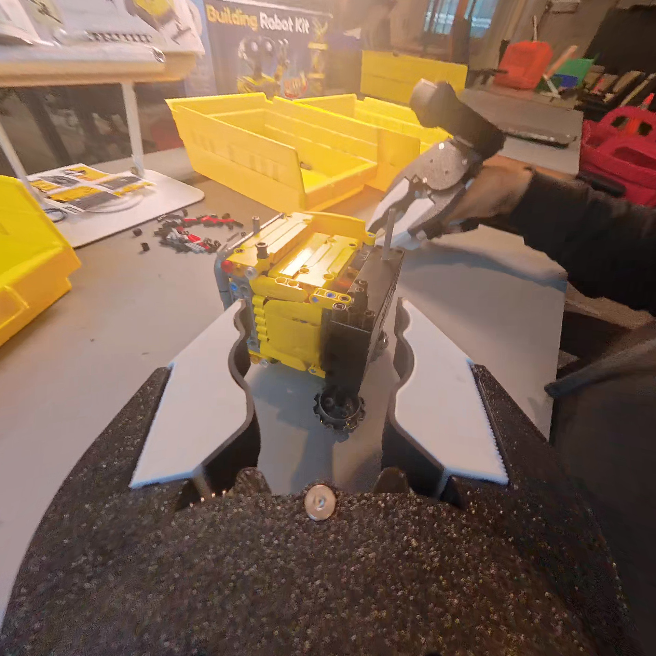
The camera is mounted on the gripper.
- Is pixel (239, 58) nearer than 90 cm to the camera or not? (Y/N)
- Y
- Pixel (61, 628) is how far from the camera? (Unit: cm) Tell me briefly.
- Measured from the camera, pixel (61, 628) is 4.1 cm away.
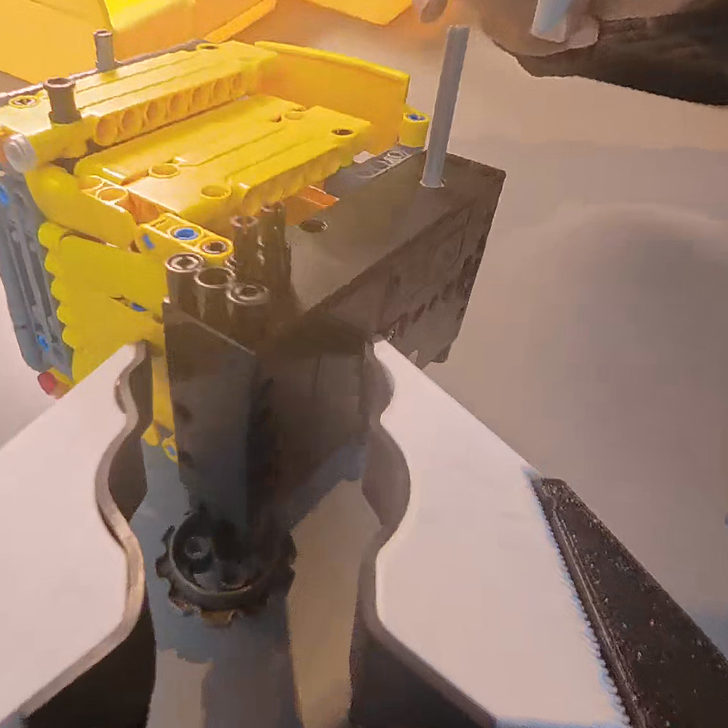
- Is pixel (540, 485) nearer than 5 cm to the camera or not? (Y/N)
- N
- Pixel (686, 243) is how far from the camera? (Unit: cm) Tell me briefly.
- Measured from the camera, pixel (686, 243) is 35.6 cm away.
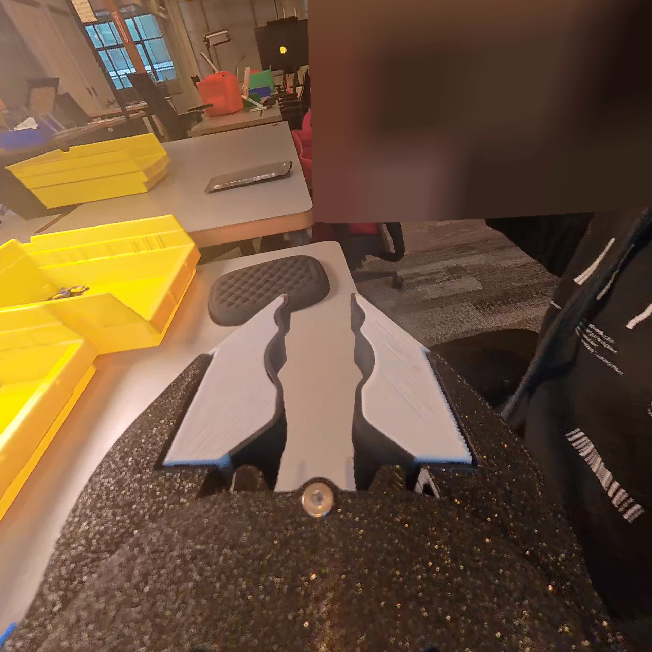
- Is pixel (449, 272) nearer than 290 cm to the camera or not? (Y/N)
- Y
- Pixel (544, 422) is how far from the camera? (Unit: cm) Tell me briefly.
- Measured from the camera, pixel (544, 422) is 23.3 cm away.
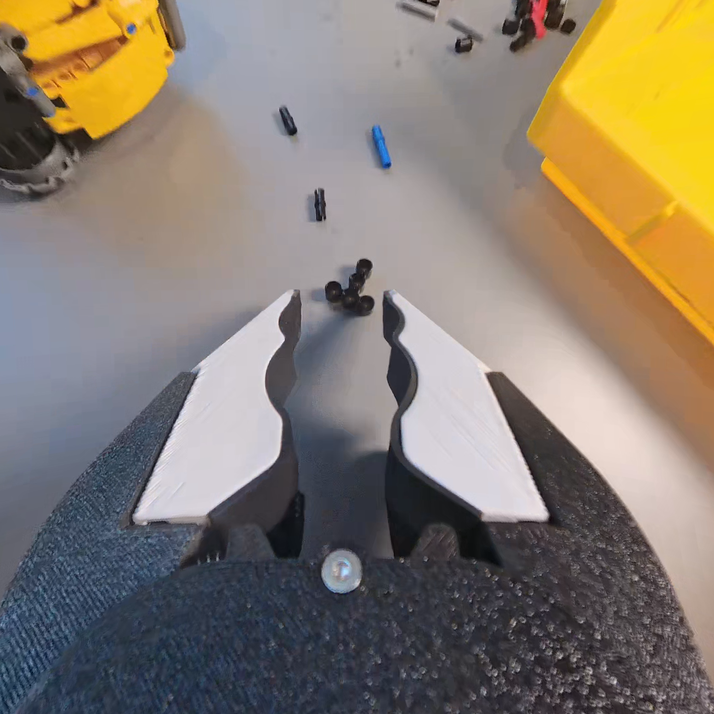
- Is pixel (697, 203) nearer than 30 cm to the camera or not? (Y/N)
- Y
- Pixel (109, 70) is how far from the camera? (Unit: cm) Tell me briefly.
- Measured from the camera, pixel (109, 70) is 14.6 cm away.
